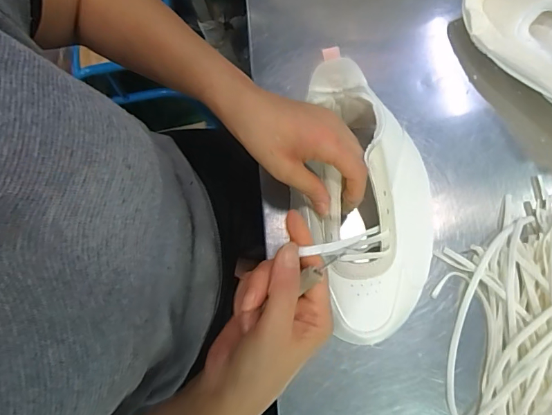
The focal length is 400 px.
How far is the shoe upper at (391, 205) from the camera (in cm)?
37.5
